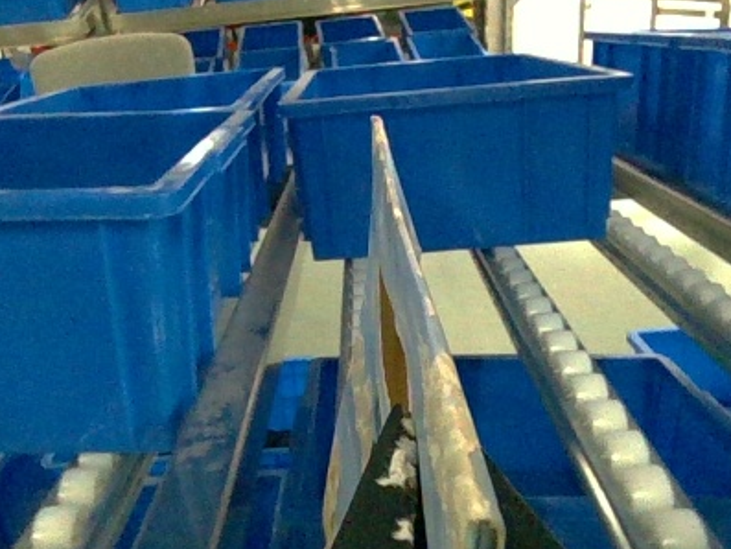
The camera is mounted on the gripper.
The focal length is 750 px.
Question: Looking at this photo, what's the depth of the spot at pixel (x=225, y=271)? Use inches.
Answer: The range from the camera to the spot at pixel (x=225, y=271) is 24.4 inches.

Question: Of the spot at pixel (x=577, y=207) and the spot at pixel (x=61, y=513), which has the smaller depth?
Answer: In the comparison between the spot at pixel (x=577, y=207) and the spot at pixel (x=61, y=513), the closer to the camera is the spot at pixel (x=61, y=513).

Question: please estimate depth for the spot at pixel (x=722, y=128)
Use inches.
Answer: The depth of the spot at pixel (x=722, y=128) is 29.1 inches.

Question: I need to know which is nearer the camera, the spot at pixel (x=251, y=273) or the spot at pixel (x=223, y=336).
Answer: Between the spot at pixel (x=251, y=273) and the spot at pixel (x=223, y=336), the lens is nearest to the spot at pixel (x=223, y=336).

Question: Is the gap between the camera and the spot at pixel (x=654, y=524) smaller than 7.6 inches? (yes/no)
Answer: No.

Question: Roughly how far is the spot at pixel (x=251, y=273) from the spot at pixel (x=223, y=336) in the actual scene? Use inches.
Answer: The distance from the spot at pixel (x=251, y=273) to the spot at pixel (x=223, y=336) is 5.8 inches.

Question: Give the 3D distance separating the spot at pixel (x=577, y=207) and the spot at pixel (x=722, y=128). Use inches.
Answer: A string stretched from the spot at pixel (x=577, y=207) to the spot at pixel (x=722, y=128) would measure 6.2 inches.

